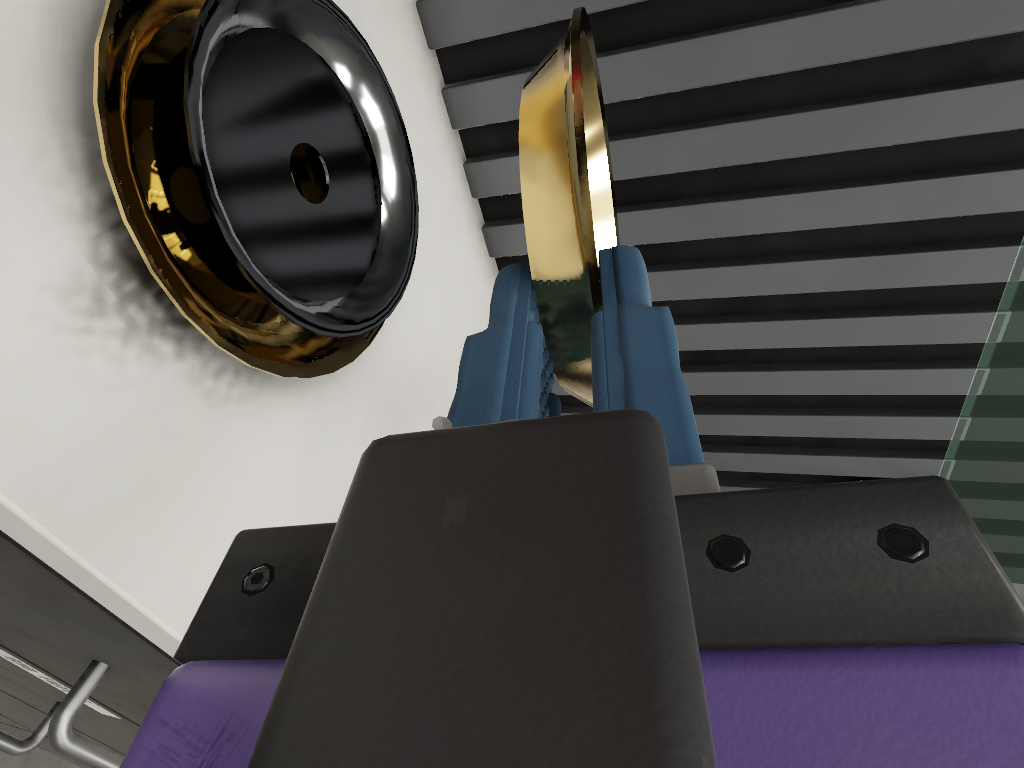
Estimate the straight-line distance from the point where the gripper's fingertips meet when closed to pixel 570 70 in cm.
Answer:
5.5

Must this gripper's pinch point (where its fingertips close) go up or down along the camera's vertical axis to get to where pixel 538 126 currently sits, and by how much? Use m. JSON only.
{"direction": "up", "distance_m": 0.036}

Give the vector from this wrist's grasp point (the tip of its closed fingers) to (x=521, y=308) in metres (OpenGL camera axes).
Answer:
(-0.015, -0.005, 0.023)

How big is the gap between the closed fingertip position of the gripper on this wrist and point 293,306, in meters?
0.161

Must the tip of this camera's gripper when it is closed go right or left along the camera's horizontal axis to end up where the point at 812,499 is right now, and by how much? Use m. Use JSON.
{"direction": "right", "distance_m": 0.018}

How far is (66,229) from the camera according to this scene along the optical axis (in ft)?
0.663

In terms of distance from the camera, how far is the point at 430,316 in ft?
1.491

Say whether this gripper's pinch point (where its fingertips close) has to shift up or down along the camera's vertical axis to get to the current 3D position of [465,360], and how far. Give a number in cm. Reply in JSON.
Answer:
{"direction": "down", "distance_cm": 1.8}

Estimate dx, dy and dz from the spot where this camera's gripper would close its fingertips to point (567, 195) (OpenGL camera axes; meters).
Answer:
(-0.005, 0.018, 0.031)

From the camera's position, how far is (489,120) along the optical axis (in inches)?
18.83

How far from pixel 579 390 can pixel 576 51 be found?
8.1cm

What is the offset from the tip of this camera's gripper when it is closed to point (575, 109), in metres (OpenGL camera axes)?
(-0.004, 0.035, 0.035)

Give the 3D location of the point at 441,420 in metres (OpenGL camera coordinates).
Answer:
(-0.008, -0.004, -0.063)

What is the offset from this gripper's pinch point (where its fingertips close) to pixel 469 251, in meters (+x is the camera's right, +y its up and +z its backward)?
(-0.056, 0.098, -0.370)

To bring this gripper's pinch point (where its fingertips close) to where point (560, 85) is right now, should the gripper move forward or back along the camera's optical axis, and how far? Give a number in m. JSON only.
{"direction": "back", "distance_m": 0.026}

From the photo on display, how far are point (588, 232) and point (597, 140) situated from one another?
10.6 cm

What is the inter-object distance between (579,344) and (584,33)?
8.9 centimetres

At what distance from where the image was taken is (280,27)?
0.275 m

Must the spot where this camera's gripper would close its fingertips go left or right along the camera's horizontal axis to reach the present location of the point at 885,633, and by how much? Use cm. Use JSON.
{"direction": "right", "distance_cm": 1.9}

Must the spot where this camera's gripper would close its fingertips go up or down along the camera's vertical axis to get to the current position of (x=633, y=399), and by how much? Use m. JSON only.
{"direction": "down", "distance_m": 0.025}
